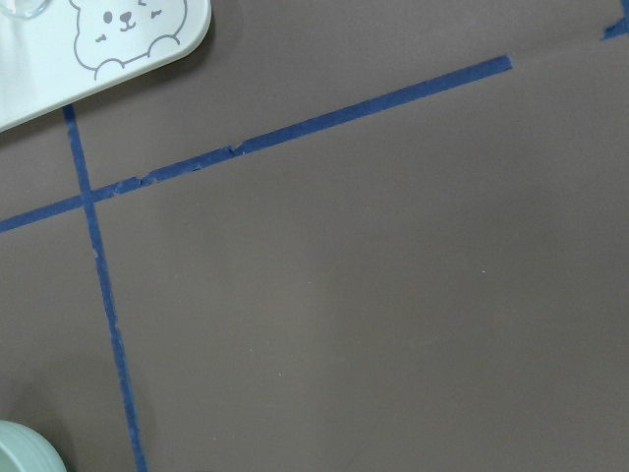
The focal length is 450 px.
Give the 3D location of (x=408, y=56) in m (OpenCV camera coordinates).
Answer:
(0.061, -0.118, 0.302)

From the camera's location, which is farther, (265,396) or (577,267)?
(265,396)

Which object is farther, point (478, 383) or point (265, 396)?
point (265, 396)

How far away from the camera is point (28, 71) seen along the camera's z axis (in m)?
0.377

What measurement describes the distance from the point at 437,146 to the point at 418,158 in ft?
0.048

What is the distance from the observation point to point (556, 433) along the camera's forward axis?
0.912ft

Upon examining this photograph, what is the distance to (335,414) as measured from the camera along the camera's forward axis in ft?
1.027

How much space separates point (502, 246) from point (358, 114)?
128 millimetres

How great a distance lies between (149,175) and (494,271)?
0.848 ft

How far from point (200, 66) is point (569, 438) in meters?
0.353

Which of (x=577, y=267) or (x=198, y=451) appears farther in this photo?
(x=198, y=451)

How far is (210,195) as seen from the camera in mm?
337

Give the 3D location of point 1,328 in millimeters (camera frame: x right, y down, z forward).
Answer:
(-268, 81, 386)

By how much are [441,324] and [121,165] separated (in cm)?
26.7

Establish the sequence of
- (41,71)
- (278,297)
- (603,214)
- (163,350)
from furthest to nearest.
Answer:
(41,71) > (163,350) > (278,297) > (603,214)

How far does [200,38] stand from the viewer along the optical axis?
0.333m

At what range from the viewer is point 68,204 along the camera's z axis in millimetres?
370

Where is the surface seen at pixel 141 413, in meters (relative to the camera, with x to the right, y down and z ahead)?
(-0.135, 0.138, 0.351)

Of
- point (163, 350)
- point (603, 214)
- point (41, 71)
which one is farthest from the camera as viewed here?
point (41, 71)

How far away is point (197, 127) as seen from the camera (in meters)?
0.341

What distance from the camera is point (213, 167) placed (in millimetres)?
337

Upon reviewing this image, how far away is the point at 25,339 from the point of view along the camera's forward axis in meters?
0.380

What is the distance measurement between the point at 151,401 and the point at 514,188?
303 millimetres
